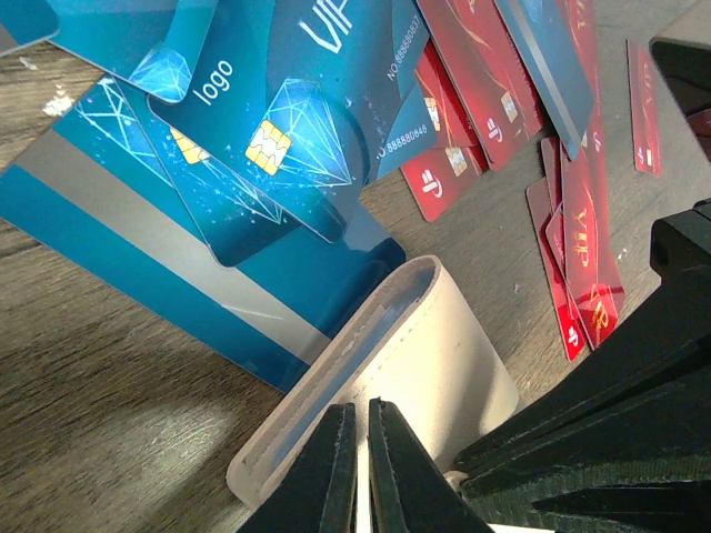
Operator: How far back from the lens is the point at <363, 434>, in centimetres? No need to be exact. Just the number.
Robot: 10
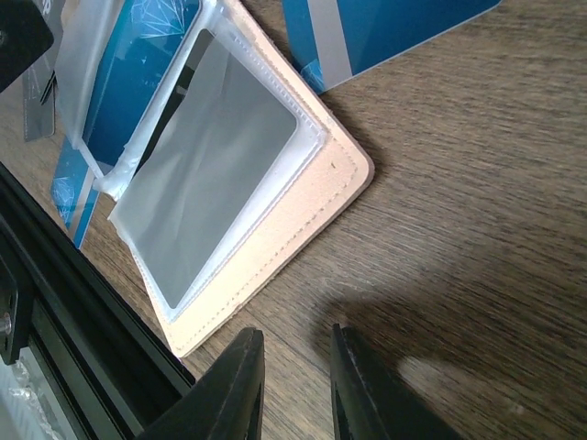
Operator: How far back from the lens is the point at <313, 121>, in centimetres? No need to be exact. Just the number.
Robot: 10
